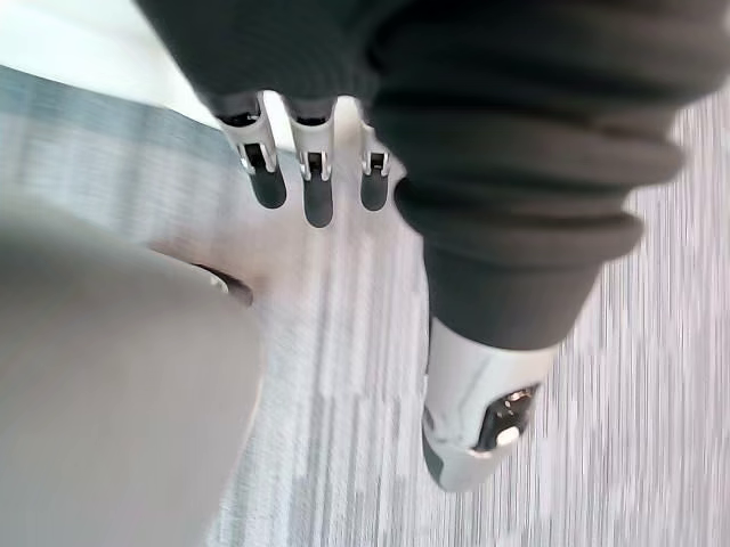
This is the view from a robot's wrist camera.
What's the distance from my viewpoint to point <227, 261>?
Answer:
about 54.1 cm
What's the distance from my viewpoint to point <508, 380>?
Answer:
about 10.7 cm
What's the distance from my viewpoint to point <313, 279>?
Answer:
about 60.7 cm
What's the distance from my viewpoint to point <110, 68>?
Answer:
about 39.8 cm
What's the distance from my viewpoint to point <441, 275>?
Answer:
about 8.0 cm
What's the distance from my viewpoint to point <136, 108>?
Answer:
about 48.9 cm
